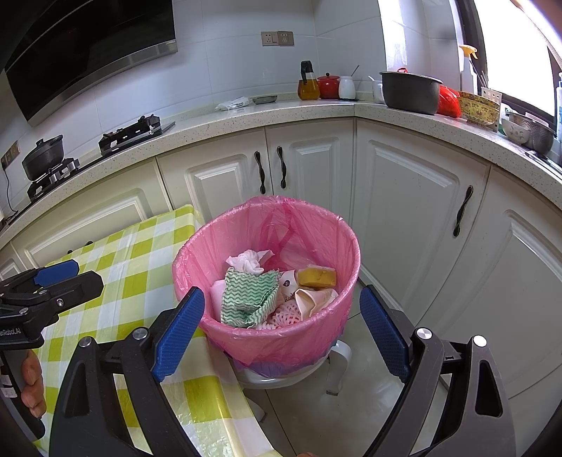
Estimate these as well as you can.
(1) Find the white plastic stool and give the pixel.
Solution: (337, 365)
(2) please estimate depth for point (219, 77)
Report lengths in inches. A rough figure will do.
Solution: 32 inches
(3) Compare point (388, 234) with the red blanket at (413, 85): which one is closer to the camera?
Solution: red blanket not found
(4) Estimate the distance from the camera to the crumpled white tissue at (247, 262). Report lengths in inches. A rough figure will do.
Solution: 14 inches
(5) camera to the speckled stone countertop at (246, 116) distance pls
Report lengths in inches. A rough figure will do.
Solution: 18 inches
